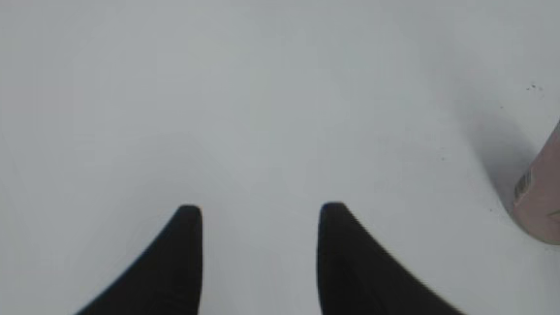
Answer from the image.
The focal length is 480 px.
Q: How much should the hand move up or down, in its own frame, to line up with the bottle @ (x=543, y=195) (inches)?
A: 4.9 down
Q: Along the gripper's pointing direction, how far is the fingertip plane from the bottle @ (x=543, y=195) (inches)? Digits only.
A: 8.7
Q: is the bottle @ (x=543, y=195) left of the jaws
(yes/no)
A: No
